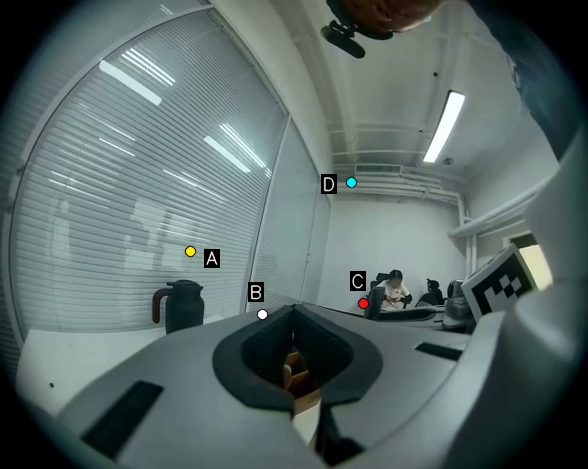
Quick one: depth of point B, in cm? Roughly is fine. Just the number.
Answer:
9
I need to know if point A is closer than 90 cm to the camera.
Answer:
Yes
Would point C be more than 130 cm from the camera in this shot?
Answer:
Yes
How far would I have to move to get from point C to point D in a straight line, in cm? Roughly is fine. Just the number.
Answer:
241
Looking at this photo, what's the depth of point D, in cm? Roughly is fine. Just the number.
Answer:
265
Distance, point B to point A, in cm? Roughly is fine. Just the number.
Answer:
57
